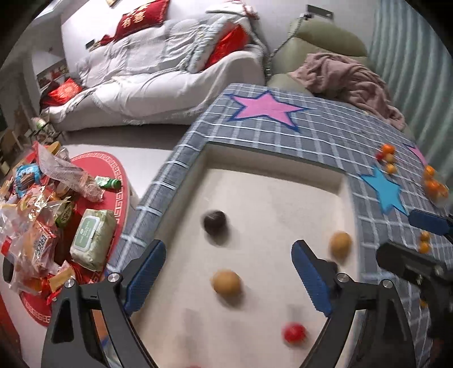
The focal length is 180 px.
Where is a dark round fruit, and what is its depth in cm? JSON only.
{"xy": [214, 221], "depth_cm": 17.3}
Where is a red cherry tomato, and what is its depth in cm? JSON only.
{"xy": [294, 332], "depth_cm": 10.6}
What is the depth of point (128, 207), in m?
0.45
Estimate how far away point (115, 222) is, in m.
0.39
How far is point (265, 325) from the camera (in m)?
0.13
